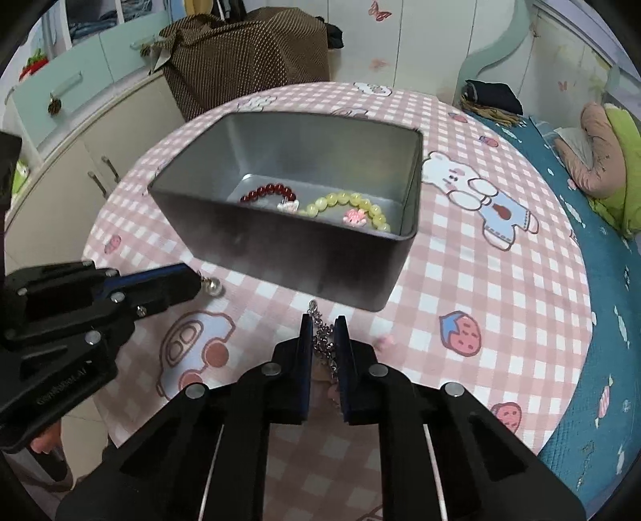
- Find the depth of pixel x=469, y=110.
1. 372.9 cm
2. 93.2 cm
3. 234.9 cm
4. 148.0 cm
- 2
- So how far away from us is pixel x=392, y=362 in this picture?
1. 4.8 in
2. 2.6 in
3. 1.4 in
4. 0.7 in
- 1
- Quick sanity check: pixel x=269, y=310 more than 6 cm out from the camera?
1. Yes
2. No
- 1
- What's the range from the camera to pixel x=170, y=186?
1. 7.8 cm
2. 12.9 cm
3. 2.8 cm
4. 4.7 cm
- 2
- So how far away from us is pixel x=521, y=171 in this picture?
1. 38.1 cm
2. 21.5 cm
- 2
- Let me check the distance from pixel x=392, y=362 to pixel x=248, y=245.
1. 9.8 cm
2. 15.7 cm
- 1
